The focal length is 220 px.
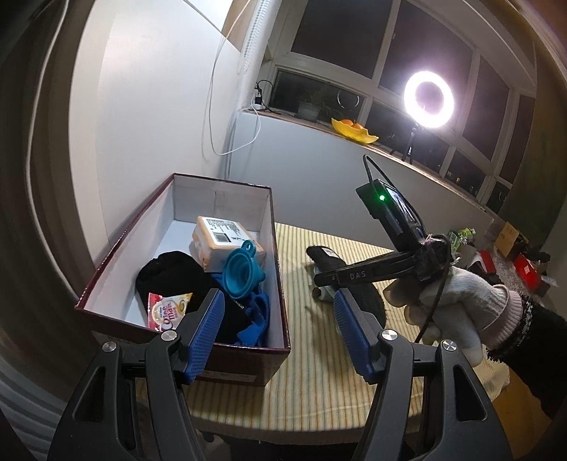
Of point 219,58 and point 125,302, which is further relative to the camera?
point 219,58

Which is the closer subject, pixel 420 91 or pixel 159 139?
pixel 159 139

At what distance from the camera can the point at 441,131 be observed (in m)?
1.21

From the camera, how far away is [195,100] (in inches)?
12.83

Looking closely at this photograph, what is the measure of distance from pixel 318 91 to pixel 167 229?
1.29 metres

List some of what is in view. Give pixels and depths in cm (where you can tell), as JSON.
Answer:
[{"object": "ring light", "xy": [429, 99]}, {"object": "barcoded pack", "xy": [220, 238], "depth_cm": 28.2}, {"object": "black cloth", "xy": [170, 273], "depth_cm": 24.3}, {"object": "box", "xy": [269, 231]}, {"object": "snack packet", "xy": [167, 312], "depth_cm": 19.5}, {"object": "blue funnel", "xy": [243, 271], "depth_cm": 26.0}]

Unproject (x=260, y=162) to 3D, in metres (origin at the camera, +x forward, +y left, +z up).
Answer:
(0.733, 0.064, 0.260)

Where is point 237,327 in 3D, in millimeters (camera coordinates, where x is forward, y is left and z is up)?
(217, 45, -97)

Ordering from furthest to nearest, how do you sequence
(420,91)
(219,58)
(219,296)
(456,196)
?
(456,196)
(420,91)
(219,58)
(219,296)

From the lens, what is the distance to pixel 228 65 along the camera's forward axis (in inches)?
15.99

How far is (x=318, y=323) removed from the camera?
0.928 feet

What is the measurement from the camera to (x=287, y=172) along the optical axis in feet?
2.46

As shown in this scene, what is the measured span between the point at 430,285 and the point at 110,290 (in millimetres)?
327

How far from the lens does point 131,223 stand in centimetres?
21.5

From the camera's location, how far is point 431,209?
806 millimetres

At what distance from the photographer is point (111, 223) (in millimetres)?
193

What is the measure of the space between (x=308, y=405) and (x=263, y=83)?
4.819 ft

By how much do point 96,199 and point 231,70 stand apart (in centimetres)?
50.0
